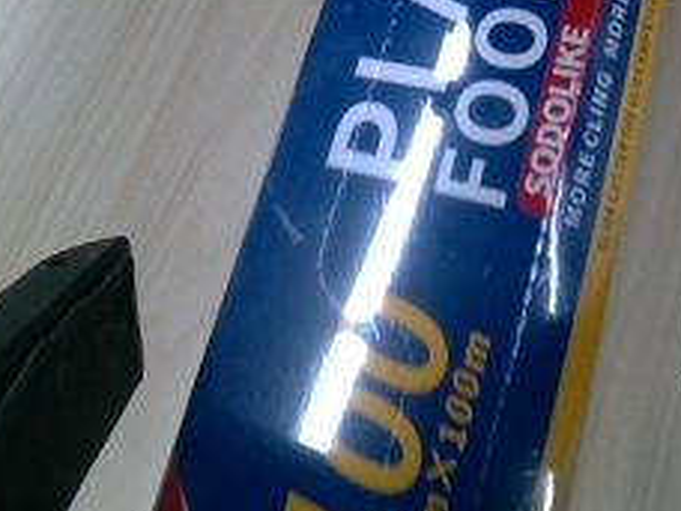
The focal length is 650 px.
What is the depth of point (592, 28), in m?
0.088
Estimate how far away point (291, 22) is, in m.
0.251
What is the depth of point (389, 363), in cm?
8.3
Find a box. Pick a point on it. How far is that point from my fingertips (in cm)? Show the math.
Where the fingertips would meet: at (408, 267), depth ~ 11.4 cm
Box: at (422, 240), depth ~ 8.5 cm
Ahead = object depth - fingertip depth = 8.5 - 11.4 = -2.9 cm
Right of the fingertips ~ 0.0 cm
Down from the fingertips ~ -0.5 cm
Straight-line distance = sqrt(ahead**2 + right**2 + down**2) = sqrt((-2.9)**2 + 0.0**2 + (-0.5)**2) = 2.9 cm
